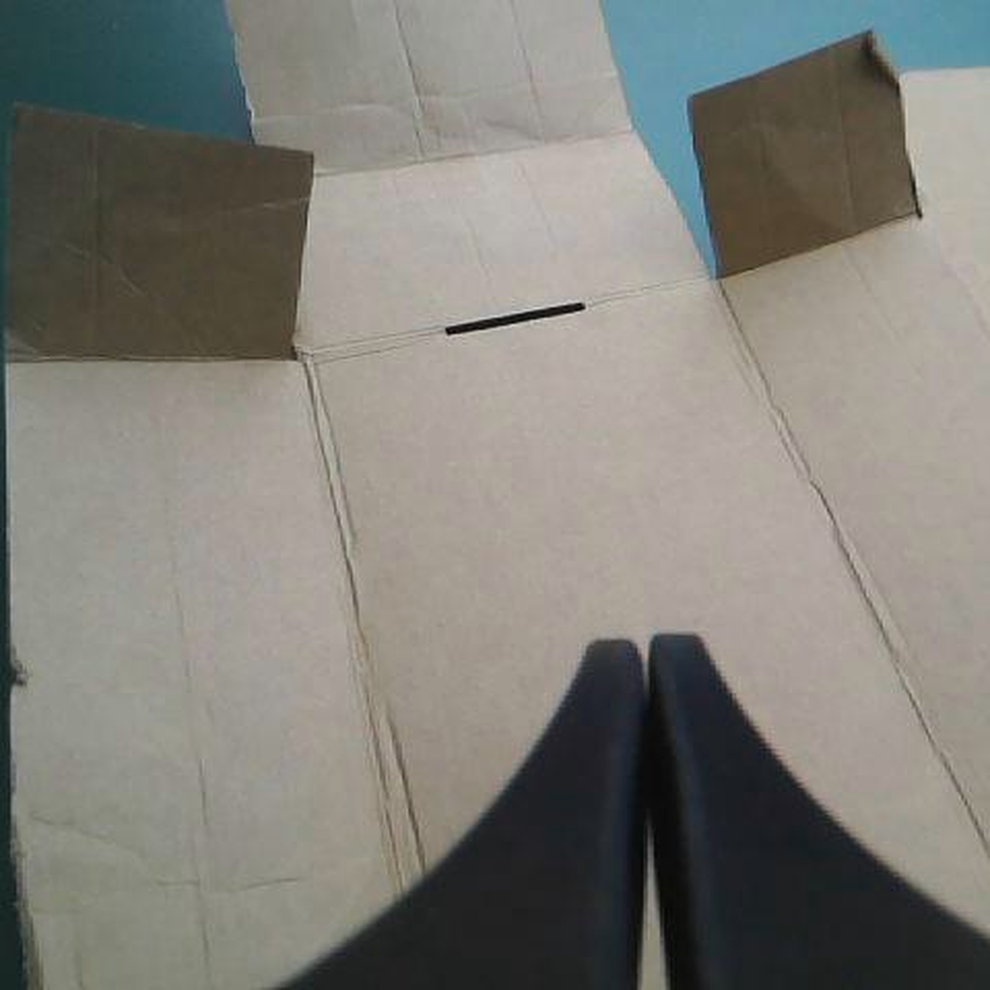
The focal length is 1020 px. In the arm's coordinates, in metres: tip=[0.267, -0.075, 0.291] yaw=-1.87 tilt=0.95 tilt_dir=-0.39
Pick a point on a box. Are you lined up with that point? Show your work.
Box: pixel (520, 516)
Spot straight below the gripper: (559, 961)
Error right in the picture ≈ -0.017 m
Error up in the picture ≈ 0.147 m
Picture right, in the arm's axes = (cos(yaw), sin(yaw)) = (cos(-1.87), sin(-1.87)) = (-0.295, -0.956)
Picture up, in the arm's axes = (-sin(yaw), cos(yaw)) = (0.956, -0.295)
Move = error right × picture right + error up × picture up = -0.017 × (-0.295, -0.956) + 0.147 × (0.956, -0.295) = (0.146, -0.027) m
Target = tip + move = (0.267, -0.075) + (0.146, -0.027) = (0.413, -0.102) m
Length of the move = √(0.146² + (-0.027)²) = 0.148 m
Lined up (within 0.02 m)? 0.148 ≥ 0.02, so no
